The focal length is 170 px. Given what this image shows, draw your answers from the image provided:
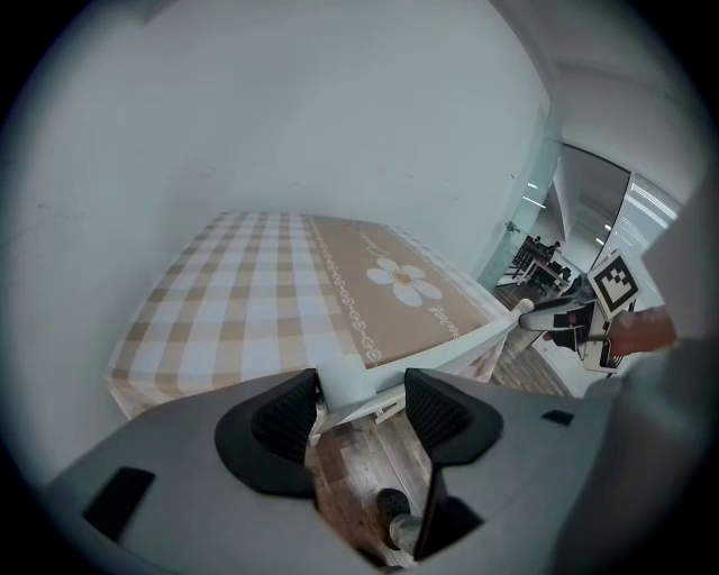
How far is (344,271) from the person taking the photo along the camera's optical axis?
0.338m

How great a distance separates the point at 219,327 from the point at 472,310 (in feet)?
1.505

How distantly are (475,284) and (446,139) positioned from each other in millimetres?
772

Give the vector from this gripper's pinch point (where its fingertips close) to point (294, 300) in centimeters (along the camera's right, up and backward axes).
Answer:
(-10.3, 3.3, -13.0)

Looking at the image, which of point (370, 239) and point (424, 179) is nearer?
point (370, 239)

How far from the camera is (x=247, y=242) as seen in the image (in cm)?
34.2

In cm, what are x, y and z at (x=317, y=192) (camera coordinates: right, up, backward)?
(-16.9, 38.1, -62.1)

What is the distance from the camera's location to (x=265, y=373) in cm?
14.7

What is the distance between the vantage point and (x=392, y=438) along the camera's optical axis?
648 mm

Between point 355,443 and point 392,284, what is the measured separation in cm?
77.3

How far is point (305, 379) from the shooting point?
7.9cm

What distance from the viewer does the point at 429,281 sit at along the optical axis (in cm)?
39.7

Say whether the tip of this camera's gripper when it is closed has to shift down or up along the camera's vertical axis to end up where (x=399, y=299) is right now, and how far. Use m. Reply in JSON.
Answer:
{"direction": "up", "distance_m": 0.030}

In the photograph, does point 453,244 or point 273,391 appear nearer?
point 273,391

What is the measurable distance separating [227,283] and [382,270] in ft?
1.000

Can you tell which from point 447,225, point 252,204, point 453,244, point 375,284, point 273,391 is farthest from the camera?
point 453,244

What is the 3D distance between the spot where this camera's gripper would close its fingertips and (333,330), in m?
0.112

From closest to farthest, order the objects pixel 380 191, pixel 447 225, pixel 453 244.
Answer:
1. pixel 380 191
2. pixel 447 225
3. pixel 453 244

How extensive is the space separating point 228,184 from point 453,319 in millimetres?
808

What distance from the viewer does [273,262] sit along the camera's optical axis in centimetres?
30.4

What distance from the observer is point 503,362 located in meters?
1.170

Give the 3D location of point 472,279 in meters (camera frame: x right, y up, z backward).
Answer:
(0.367, 0.025, -0.489)

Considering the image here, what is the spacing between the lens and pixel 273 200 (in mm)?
573

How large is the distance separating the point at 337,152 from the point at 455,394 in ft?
2.505

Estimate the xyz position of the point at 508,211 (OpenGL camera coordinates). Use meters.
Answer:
(1.290, 0.651, -1.111)

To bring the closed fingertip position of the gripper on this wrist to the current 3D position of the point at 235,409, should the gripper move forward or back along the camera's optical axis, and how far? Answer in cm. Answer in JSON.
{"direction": "back", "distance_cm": 6.5}

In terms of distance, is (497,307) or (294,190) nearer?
(497,307)
